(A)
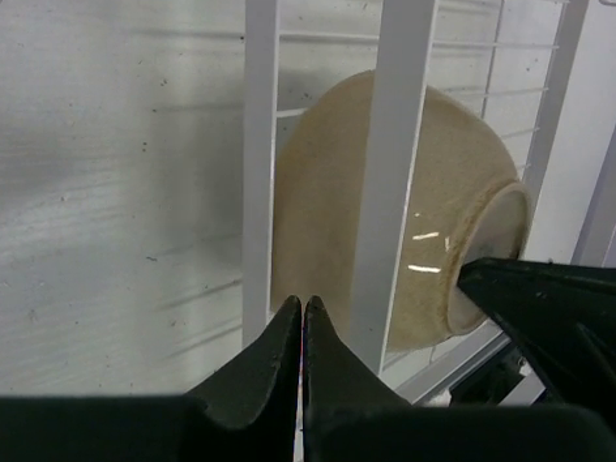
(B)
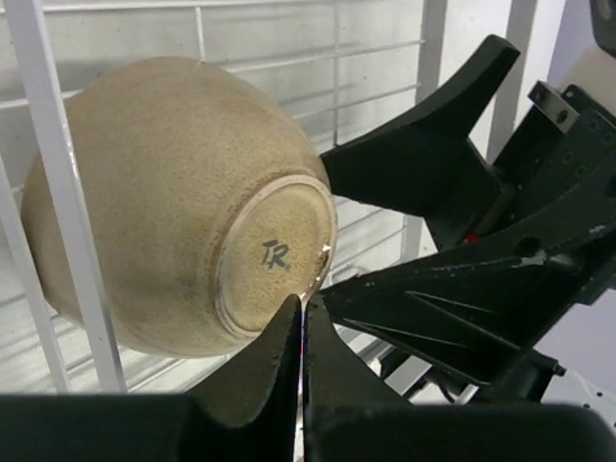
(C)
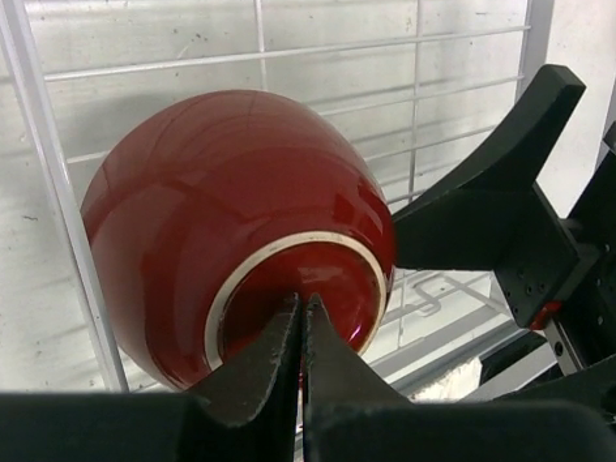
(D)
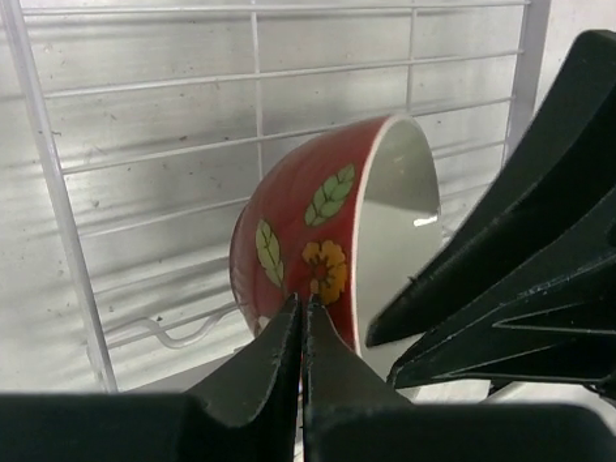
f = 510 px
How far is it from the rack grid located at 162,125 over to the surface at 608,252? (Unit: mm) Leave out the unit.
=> 191
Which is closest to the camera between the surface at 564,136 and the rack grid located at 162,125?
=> surface at 564,136
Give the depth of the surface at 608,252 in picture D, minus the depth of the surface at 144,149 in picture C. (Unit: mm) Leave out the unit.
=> -28
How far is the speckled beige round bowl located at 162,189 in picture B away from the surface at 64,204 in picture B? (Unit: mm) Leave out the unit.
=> 37
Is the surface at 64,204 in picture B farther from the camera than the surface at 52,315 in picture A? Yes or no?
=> no
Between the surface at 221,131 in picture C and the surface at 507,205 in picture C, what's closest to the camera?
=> surface at 221,131 in picture C
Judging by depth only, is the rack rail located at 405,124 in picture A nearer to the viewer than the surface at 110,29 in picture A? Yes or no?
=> yes
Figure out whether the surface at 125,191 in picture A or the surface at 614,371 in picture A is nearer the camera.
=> surface at 614,371 in picture A
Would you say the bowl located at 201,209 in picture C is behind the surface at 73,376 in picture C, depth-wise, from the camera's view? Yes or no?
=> no
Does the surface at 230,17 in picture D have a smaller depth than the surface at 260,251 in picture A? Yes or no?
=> no
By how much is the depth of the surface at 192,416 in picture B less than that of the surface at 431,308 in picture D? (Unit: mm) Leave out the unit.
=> 132
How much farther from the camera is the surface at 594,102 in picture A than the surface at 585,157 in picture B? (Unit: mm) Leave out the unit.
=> 368
